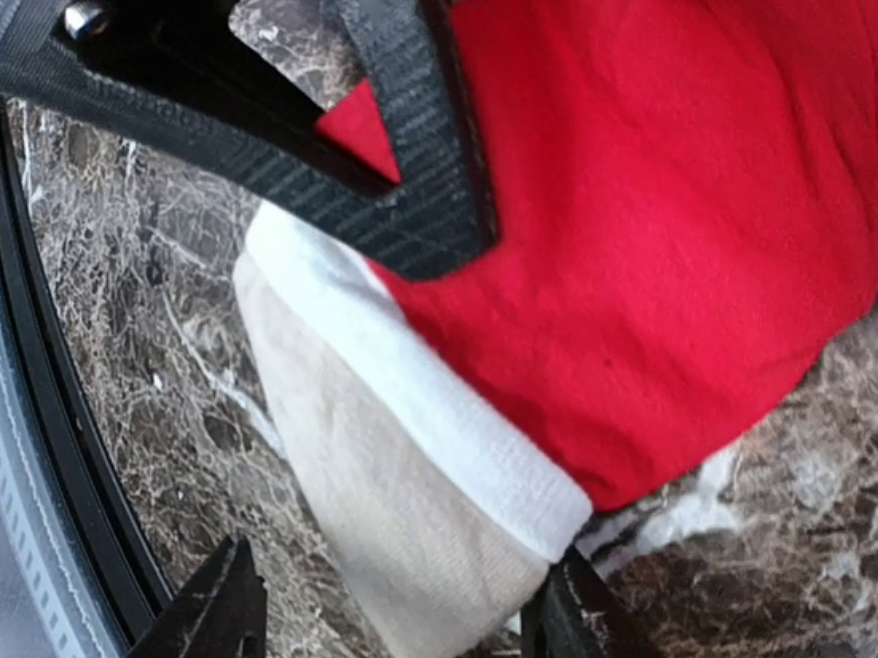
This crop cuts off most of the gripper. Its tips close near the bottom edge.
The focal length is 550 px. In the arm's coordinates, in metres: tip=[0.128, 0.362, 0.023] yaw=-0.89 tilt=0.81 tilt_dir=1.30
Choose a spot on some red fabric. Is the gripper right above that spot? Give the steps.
Red fabric: pixel (701, 155)
Where the gripper would land: (398, 647)
Gap right in the picture ≈ 0.061 m
Gap up in the picture ≈ 0.082 m
Picture right, in the arm's axes = (cos(yaw), sin(yaw)) = (cos(-0.89), sin(-0.89)) = (0.629, -0.777)
Picture up, in the arm's axes = (-sin(yaw), cos(yaw)) = (0.777, 0.629)
Move = gap right × picture right + gap up × picture up = 0.061 × (0.629, -0.777) + 0.082 × (0.777, 0.629) = (0.102, 0.004) m
Target = tip + move = (0.128, 0.362) + (0.102, 0.004) = (0.230, 0.366) m
Distance to move = √(0.102² + 0.004²) = 0.102 m
Lined up (within 0.02 m)? 0.102 ≥ 0.02, so no
